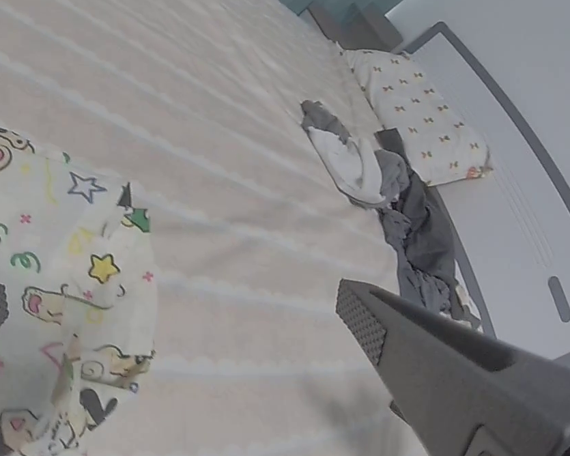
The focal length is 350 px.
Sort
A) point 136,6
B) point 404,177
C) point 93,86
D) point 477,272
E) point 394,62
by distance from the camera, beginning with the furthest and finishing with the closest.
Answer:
point 394,62, point 477,272, point 404,177, point 136,6, point 93,86

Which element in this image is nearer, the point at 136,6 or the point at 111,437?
the point at 111,437

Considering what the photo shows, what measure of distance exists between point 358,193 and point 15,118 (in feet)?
1.994

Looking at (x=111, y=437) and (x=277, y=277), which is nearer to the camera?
(x=111, y=437)

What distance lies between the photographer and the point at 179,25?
517mm

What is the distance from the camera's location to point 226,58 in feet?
1.977

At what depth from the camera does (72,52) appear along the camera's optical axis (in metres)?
0.308

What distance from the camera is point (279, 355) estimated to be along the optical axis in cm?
39.9

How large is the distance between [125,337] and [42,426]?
10.0 centimetres

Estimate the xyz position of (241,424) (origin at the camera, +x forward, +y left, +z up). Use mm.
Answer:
(324, 30, -181)

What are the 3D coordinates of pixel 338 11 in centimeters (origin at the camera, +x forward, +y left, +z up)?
(170.6, -34.9, 111.6)

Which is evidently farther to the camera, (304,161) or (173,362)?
(304,161)

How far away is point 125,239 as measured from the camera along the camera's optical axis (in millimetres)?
247

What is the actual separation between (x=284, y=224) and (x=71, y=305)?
12.87 inches

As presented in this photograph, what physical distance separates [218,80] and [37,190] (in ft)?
1.350

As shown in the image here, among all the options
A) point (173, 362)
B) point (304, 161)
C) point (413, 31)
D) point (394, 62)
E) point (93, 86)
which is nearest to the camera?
point (173, 362)

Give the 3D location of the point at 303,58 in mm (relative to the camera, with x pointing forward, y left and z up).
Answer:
(983, -74, 487)

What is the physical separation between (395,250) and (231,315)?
1.787 ft

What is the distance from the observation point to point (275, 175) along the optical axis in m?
0.543

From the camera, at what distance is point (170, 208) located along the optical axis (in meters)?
0.352

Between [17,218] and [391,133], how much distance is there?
1.122m

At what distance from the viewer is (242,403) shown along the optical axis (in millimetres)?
335

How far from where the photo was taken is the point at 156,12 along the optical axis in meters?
0.477
